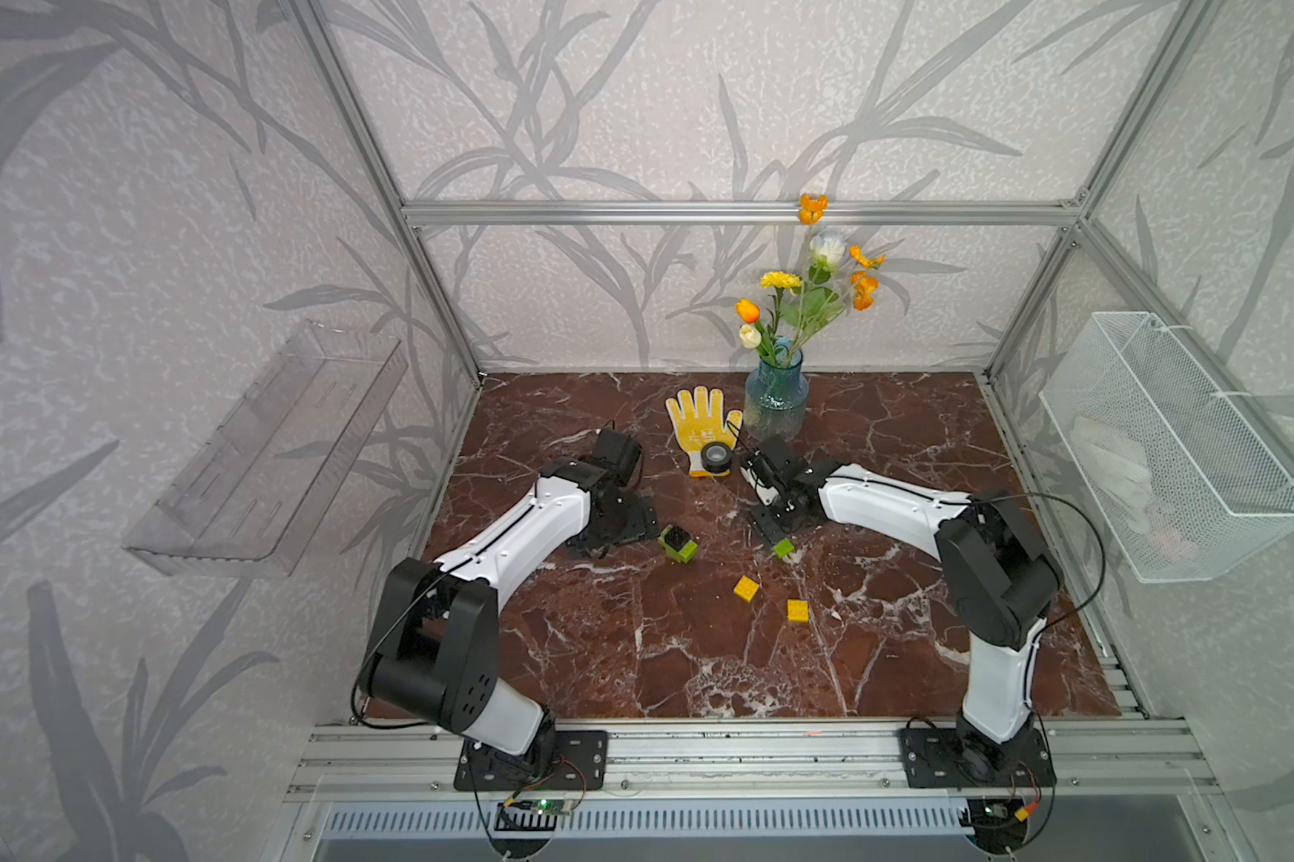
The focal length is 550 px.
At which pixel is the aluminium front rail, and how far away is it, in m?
(650, 762), 0.765 m
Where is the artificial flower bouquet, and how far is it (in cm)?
(799, 310), 96.8 cm
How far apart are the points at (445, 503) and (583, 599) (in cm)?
34.4
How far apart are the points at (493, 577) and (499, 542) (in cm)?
4.5
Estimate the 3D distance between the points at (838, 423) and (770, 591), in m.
0.41
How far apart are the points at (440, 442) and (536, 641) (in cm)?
50.7
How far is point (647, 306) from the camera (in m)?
1.15
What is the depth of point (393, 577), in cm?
45.4
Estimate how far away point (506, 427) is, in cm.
114.0
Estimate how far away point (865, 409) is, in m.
1.17
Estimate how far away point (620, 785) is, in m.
0.73
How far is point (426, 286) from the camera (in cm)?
105.4
